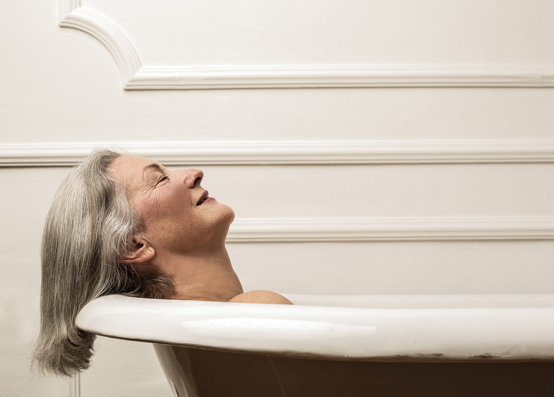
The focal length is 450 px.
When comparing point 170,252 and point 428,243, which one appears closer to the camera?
point 170,252

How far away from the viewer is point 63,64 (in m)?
1.35

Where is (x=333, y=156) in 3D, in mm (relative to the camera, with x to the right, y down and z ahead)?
(166, -123, 1319)

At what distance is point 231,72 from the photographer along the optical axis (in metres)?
1.35

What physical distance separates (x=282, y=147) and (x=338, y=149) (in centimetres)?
16

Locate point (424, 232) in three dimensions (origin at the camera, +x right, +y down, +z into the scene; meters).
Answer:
(0.43, 0.10, 1.29)

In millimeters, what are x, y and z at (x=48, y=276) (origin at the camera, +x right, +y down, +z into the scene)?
(-408, 140, 797)

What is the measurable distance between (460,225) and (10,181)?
1313 mm

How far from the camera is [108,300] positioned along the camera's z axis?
59cm

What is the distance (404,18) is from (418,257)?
0.73m

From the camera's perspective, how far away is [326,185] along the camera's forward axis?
1323 millimetres

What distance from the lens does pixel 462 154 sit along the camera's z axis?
1.33 metres

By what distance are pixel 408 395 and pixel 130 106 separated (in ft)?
3.74

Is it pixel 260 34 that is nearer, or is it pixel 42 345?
pixel 42 345

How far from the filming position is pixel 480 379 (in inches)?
18.1

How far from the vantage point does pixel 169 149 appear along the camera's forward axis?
1.31 meters

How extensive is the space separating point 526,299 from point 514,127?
57 centimetres

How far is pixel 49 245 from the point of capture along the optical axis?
31.6 inches

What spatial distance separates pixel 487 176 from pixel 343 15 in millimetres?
654

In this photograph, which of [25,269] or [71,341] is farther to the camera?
[25,269]

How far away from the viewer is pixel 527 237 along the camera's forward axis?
131 cm
